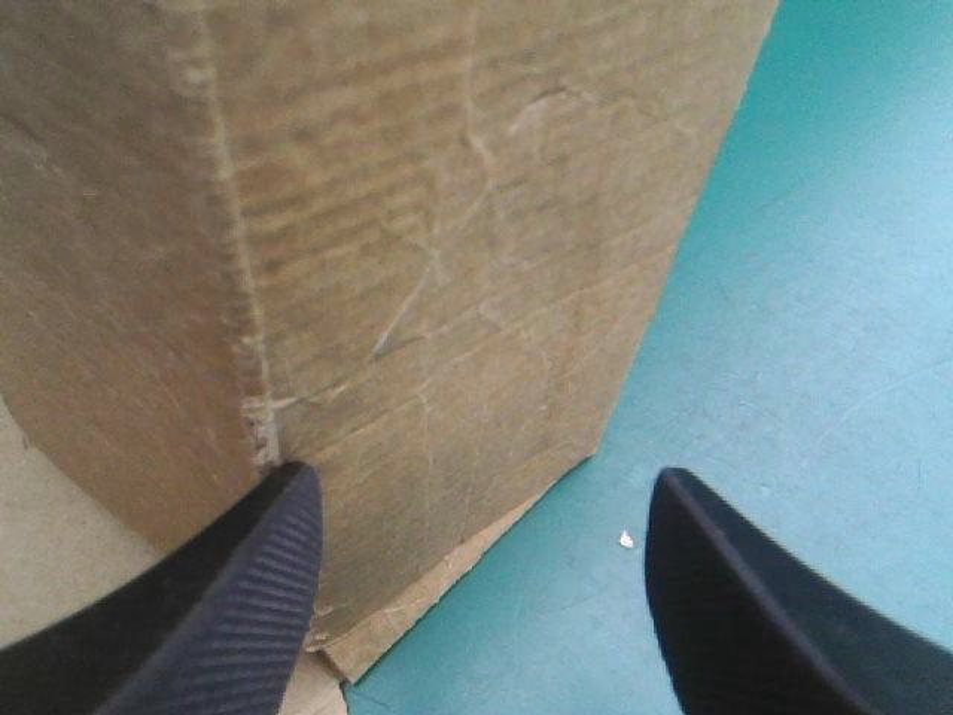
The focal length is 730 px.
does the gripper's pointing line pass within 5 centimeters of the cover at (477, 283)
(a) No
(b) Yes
(b) Yes
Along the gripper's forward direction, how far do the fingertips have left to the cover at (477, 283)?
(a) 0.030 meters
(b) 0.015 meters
(b) 0.015 meters
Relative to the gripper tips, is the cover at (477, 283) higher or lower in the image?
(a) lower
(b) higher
(b) higher
